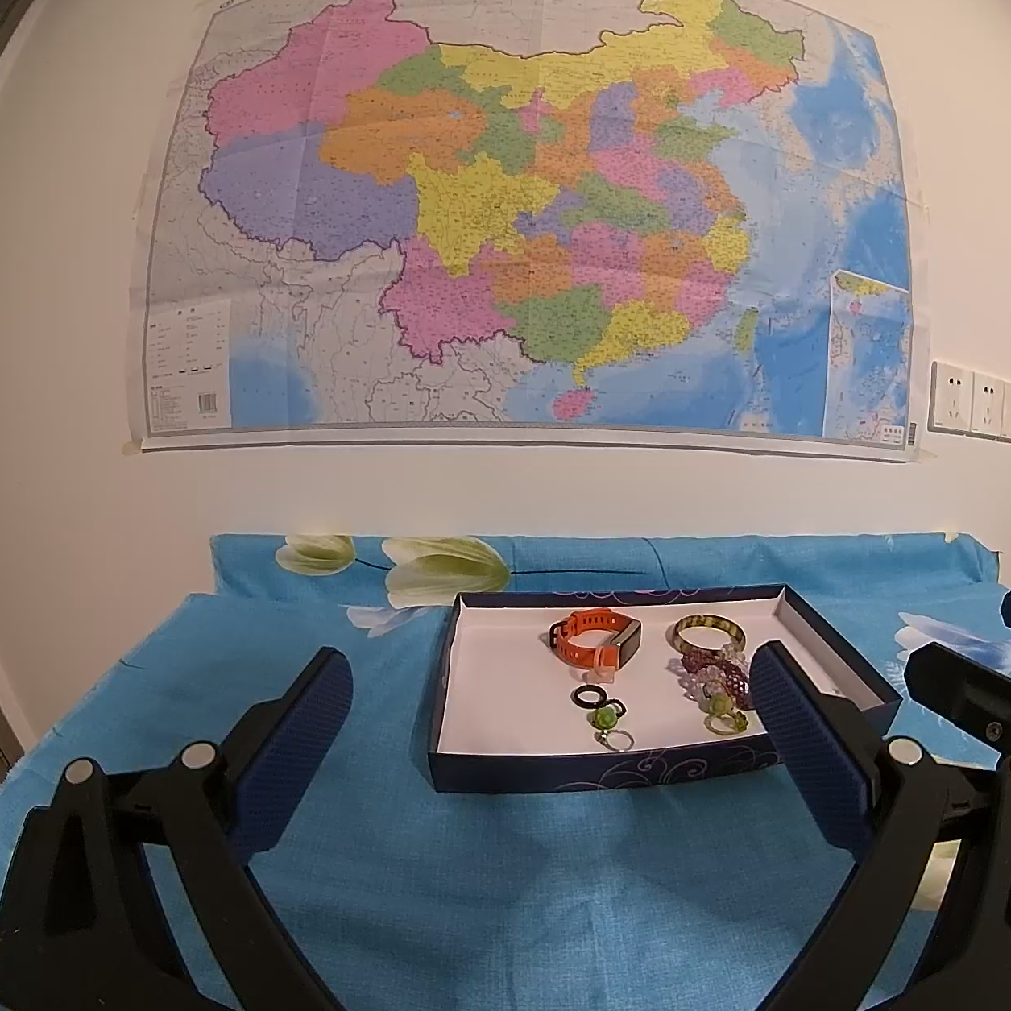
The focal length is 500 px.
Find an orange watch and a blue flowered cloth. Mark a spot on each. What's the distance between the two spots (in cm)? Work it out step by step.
Orange watch: pixel (609, 656), depth ~ 34.0 cm
Blue flowered cloth: pixel (640, 911), depth ~ 16.3 cm
Offset across the image ~ 7.3 cm
Depth offset = 34.0 - 16.3 = 17.7 cm
Distance = sqrt(offset across the image**2 + depth offset**2) = sqrt(7.3**2 + 17.7**2) = 19.1 cm
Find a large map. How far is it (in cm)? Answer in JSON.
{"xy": [421, 209], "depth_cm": 39.7}
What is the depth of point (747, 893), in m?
0.165
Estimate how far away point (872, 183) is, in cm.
39.4
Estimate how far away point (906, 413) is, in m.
0.476
